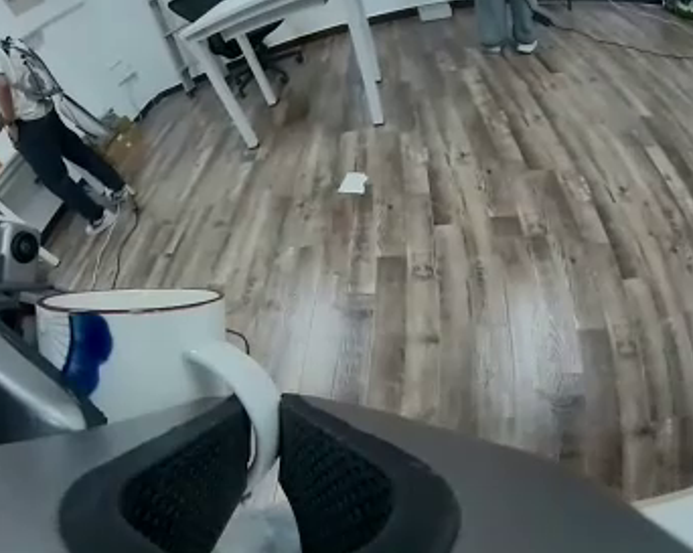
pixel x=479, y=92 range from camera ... 1.52 m.
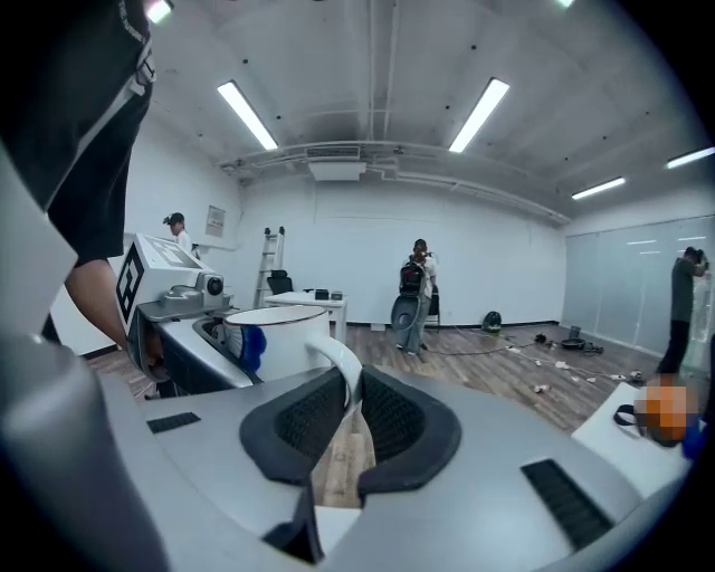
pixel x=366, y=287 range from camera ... 3.42 m.
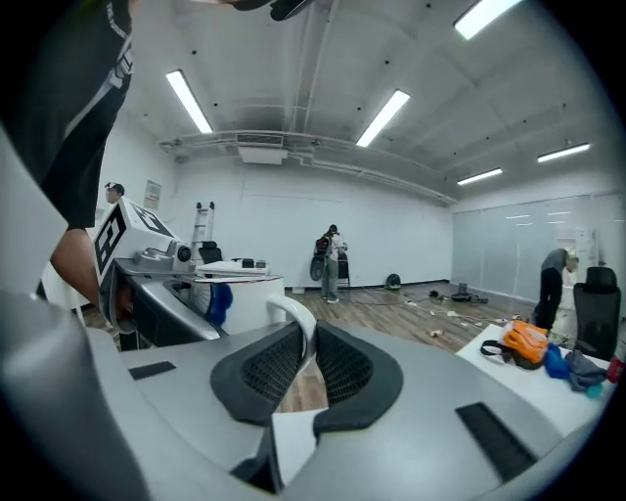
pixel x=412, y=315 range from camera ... 2.08 m.
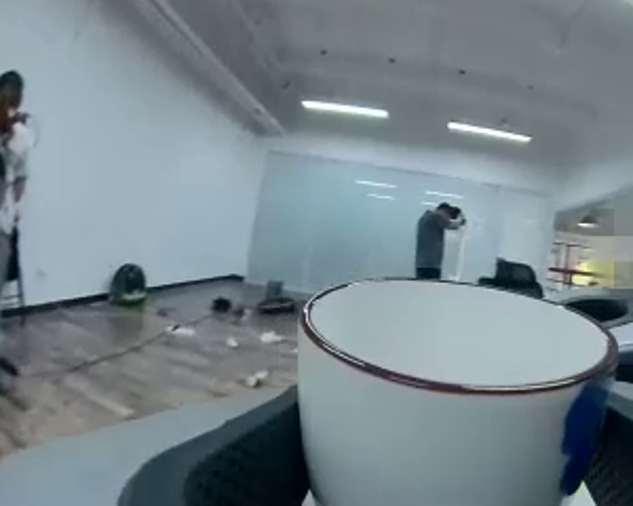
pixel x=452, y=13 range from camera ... 3.07 m.
